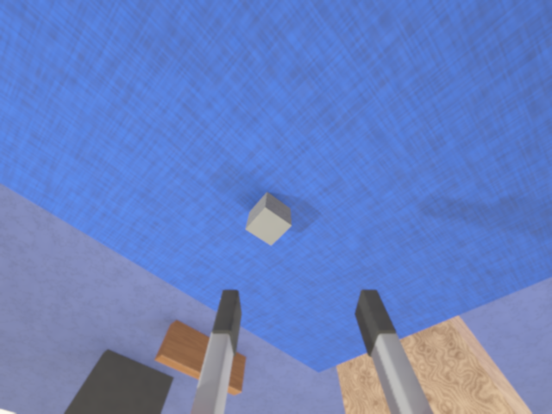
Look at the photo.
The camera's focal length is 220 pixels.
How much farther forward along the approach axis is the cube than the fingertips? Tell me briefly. About 120 millimeters.
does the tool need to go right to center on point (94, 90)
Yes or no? No
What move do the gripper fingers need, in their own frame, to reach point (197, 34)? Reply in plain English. Estimate: 77 millimeters to the left, 130 millimeters up and 157 millimeters forward.
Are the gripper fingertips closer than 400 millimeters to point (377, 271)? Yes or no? Yes
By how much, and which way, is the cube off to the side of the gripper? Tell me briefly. 19 millimeters to the left, approximately.
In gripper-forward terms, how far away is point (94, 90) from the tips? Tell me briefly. Something like 158 millimeters.
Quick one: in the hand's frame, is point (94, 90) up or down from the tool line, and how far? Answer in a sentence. Moving 88 millimeters up aligns it.
